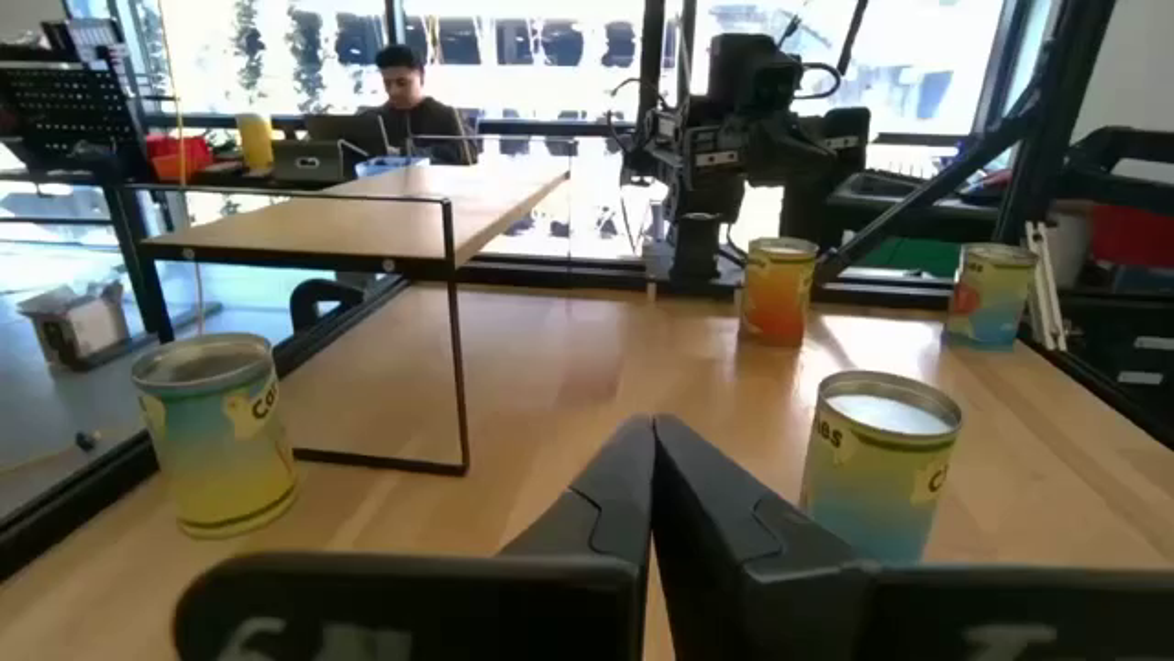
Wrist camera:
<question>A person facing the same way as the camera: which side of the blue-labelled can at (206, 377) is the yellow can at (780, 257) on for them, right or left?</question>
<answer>right</answer>
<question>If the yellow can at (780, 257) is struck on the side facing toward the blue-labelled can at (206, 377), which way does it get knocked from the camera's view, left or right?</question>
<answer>right</answer>
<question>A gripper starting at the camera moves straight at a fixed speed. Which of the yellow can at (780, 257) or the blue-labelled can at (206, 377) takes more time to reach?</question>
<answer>the yellow can</answer>
